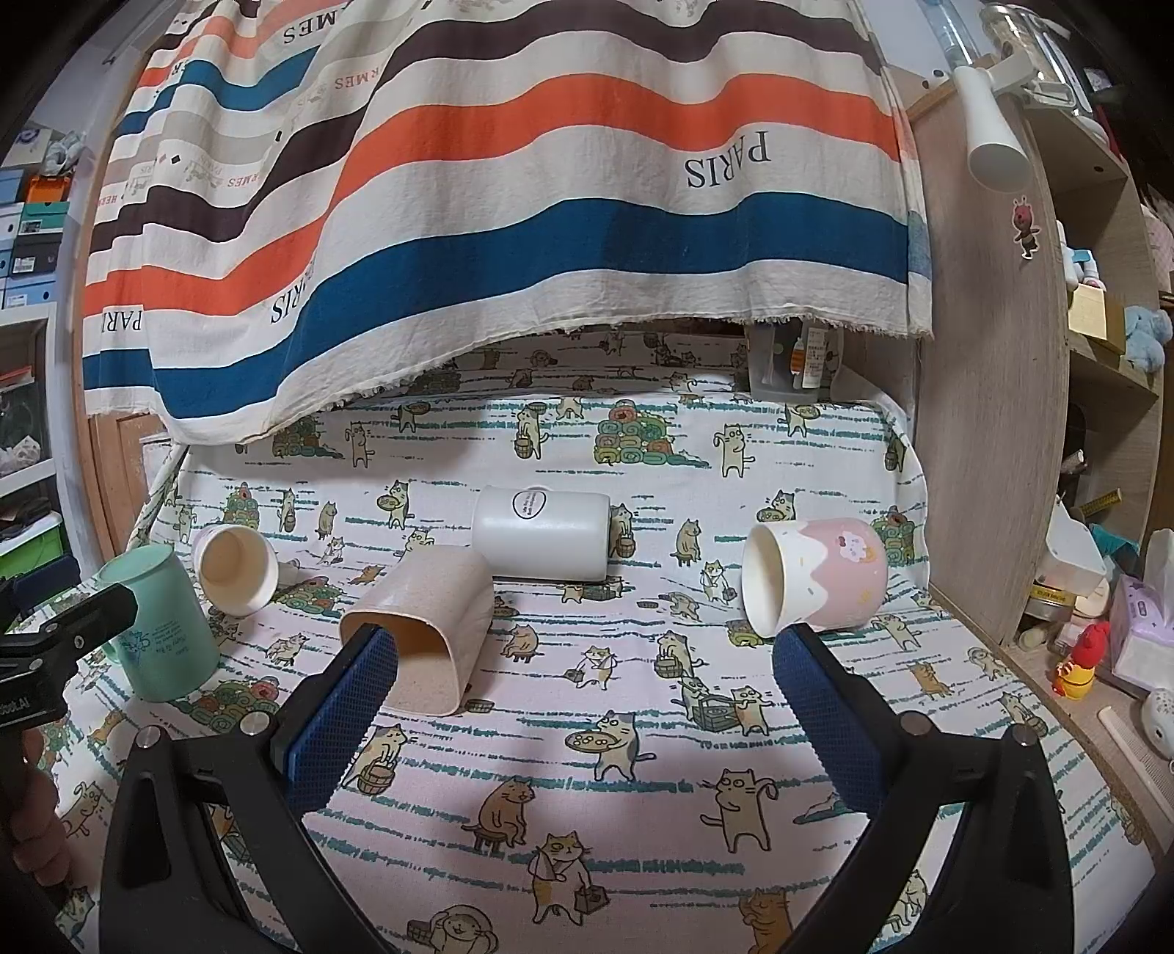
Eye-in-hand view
How far off is the small paper cup at pixel <235, 568> from whoever took this picture (centimetres)? ~31.3 cm
From this photo, how wide is the white cup at pixel <542, 532> (centimetres)? ~7.8 cm
how far away is the white cup at pixel <542, 532> from the camera in this shot
[centimetres] ~35.6 cm
how big is the white cup at pixel <542, 532> lengthwise
[centimetres] ~11.0 cm
Give an estimate of the distance between the white cup at pixel <542, 532> and the small paper cup at pixel <235, 568>. [centimetres] ~28.8 cm
